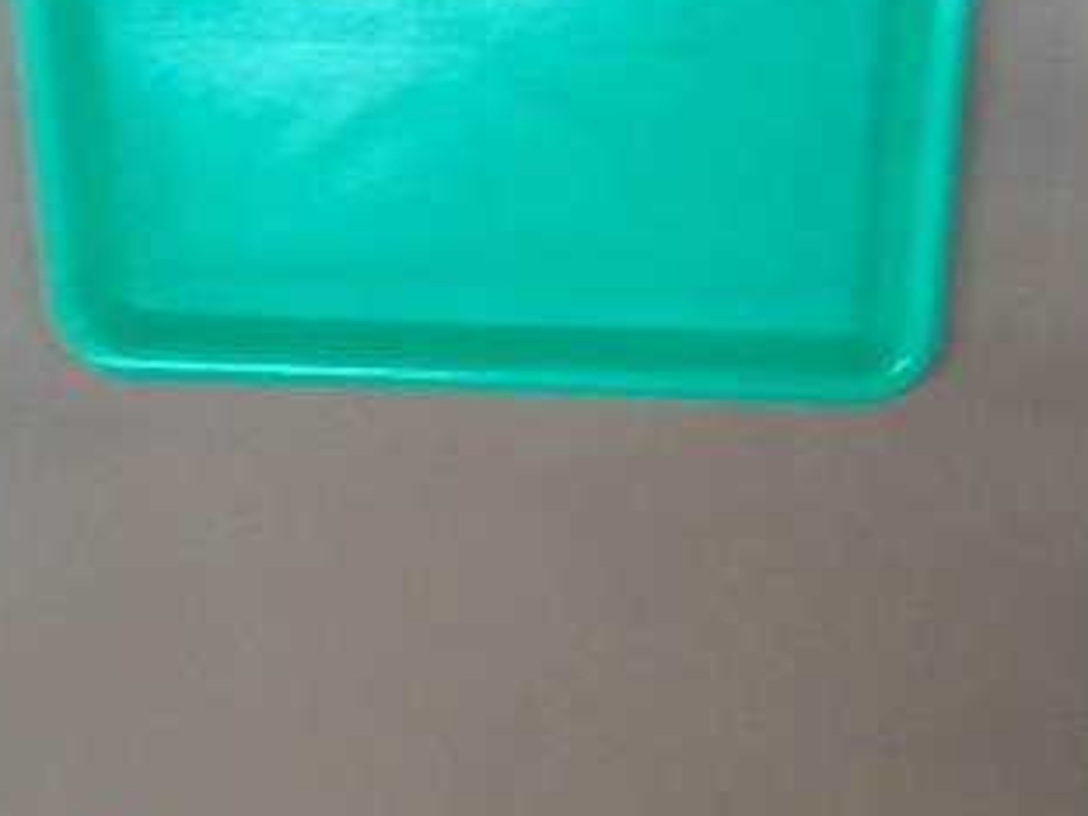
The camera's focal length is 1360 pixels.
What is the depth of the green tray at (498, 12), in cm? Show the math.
Physical size ≈ 33.8 cm
Edge pixels: (18, 17), (963, 29)
Size in pixels = √((963 - 18)² + (29 - 17)²) = 945 px
Distance = focal length · physical size / size in pixels = 1360 · 33.8 / 945 = 48.6 cm
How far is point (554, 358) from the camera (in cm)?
52.1
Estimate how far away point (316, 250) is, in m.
0.53
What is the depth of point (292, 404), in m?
0.55
